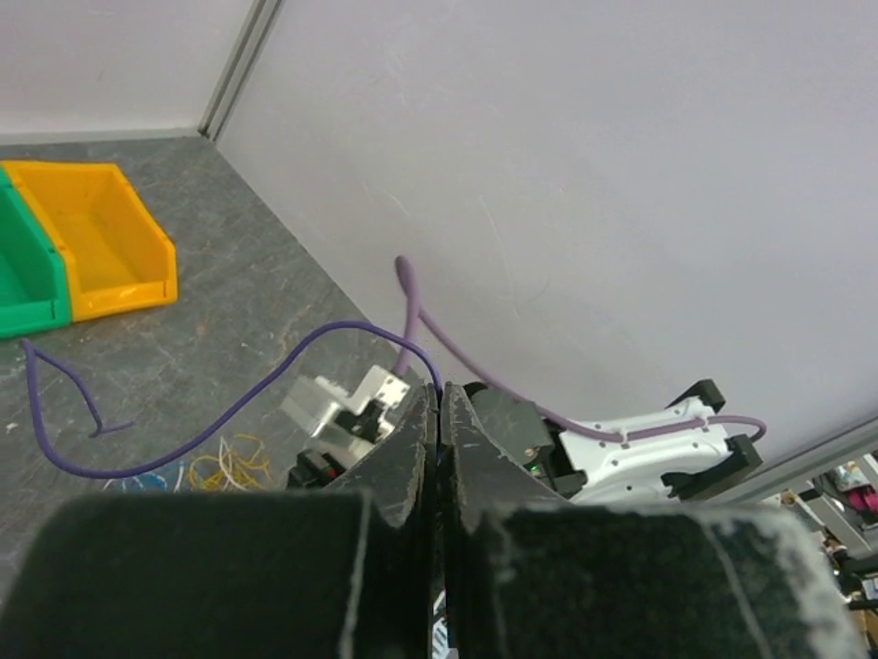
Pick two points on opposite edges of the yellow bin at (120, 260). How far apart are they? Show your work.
Physical span: about 18.6 cm
Opposite edges: (68, 163), (135, 308)
Apparent span = sqrt((135 - 68)^2 + (308 - 163)^2) = 160 px
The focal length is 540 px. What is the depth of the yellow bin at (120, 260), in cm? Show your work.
Depth = focal length * physical span / apparent span = 540 * 18.6 / 160 = 62.8 cm
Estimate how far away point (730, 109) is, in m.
0.623
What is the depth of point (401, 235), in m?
0.880
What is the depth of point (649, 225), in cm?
70.8
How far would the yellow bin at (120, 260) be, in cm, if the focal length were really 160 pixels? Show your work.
Depth = focal length * physical span / apparent span = 160 * 18.6 / 160 = 18.6 cm
